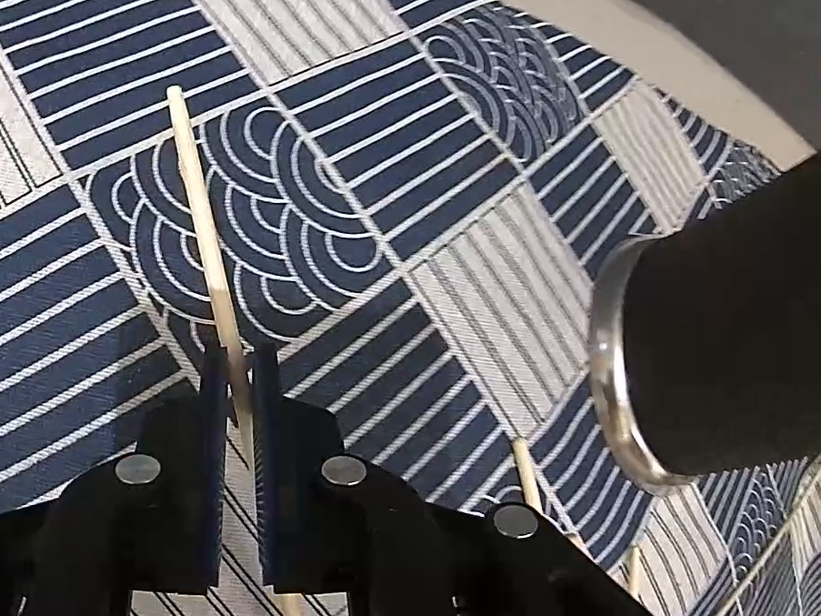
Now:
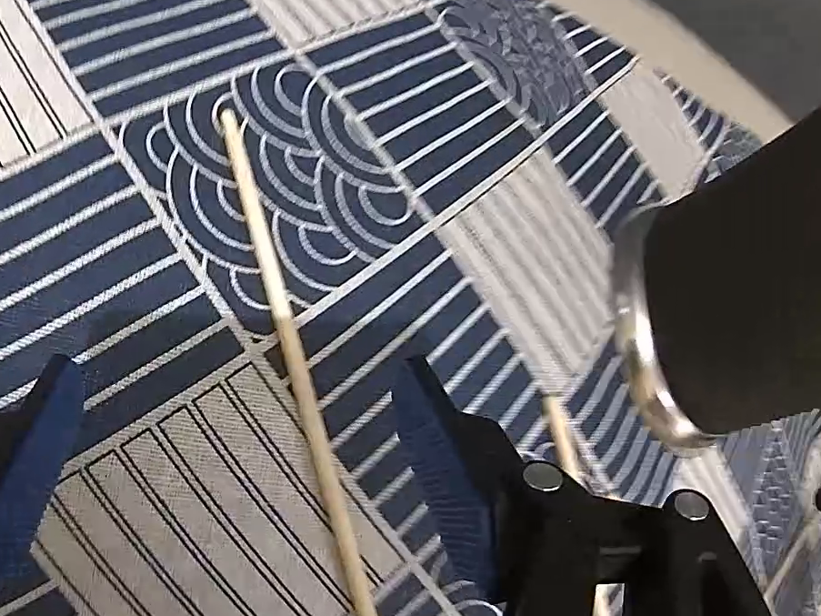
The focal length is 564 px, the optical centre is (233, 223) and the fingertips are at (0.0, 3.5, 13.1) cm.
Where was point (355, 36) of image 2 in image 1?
[332, 71]
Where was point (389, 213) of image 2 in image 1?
[356, 260]
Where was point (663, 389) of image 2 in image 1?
[634, 428]
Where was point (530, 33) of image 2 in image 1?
[522, 57]
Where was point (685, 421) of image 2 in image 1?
[654, 459]
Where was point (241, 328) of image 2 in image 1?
[199, 379]
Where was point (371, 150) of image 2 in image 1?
[341, 194]
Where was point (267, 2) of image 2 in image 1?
[242, 38]
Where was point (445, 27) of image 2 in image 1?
[429, 56]
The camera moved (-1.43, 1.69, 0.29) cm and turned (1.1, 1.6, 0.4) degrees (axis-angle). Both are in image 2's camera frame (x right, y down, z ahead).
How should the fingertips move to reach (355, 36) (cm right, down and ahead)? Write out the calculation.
Match in image 1: (332, 71)
Lens distortion: too large to triangulate
Depth: about 19.0 cm
Right of the camera: about 4.3 cm
Down from the camera: about -6.6 cm
Offset = (right, down, depth) - fingertips = (4.3, -6.6, 19.0) - (0.0, 3.5, 13.1) = (4.3, -10.1, 5.9) cm
If I closed now, would that point be between the fingertips? no
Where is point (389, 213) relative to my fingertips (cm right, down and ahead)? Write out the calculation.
Match in image 1: (356, 260)
Lens distortion: small
Corrected for the turn = (356, 260) rotated by (-1.1, -1.6, -0.4) degrees = (340, 270)
Parallax in y = 270 - 213 = 57 px
Pixels from centre = 270 - 223 = 47 px
Depth = (focal length * move down - pixels from centre * move ahead) / parallax = (564 * 1.69 - 47 * 0.29) / 57 = (953.16 - 13.63) / 57 = 939.53 / 57 = 16.5 cm
Right of the camera = (x - centre x) * depth / focal length = (389 - 233) * 16.5 / 564 = 4.6 cm
Down from the camera = (y - centre y) * depth / focal length = (213 - 223) * 16.5 / 564 = -0.3 cm
Offset = (right, down, depth) - fingertips = (4.6, -0.3, 16.5) - (0.0, 3.5, 13.1) = (4.6, -3.8, 3.4) cm
If I closed now, would that point be between the fingertips? no
